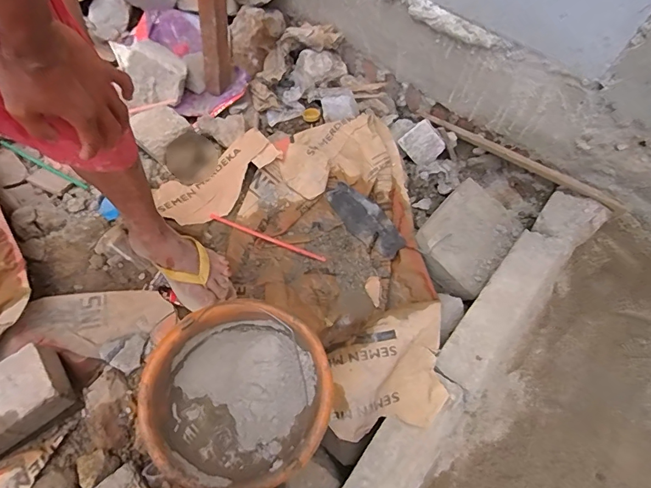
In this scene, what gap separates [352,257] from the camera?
2.898 ft

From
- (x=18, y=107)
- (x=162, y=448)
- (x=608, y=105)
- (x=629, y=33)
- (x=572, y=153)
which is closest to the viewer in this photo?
(x=18, y=107)

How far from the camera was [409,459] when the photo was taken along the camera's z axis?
2.089ft

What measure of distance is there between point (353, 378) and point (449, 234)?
1.122 ft

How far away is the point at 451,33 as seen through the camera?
87.0cm

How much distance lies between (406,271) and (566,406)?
451mm

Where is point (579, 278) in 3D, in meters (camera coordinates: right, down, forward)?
(0.568, 0.078, 0.965)

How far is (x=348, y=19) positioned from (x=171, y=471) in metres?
0.972

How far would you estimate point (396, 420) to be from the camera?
0.662 meters

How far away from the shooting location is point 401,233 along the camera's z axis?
34.81 inches

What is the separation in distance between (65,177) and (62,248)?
0.189 m

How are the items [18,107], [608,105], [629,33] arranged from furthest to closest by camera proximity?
[608,105] > [629,33] > [18,107]

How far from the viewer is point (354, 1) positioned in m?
0.978

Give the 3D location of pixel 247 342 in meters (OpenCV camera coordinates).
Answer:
(-0.119, 0.150, 0.654)

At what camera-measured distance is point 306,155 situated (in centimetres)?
93.6

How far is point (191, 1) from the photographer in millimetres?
1145

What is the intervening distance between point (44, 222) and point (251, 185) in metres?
0.422

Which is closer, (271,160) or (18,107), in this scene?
(18,107)

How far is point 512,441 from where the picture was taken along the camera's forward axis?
0.851m

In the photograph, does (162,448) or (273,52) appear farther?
(273,52)

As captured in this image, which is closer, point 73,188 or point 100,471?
point 100,471

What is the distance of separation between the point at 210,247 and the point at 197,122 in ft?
1.005

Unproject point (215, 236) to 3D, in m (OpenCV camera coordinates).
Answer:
(-0.222, -0.016, 0.875)
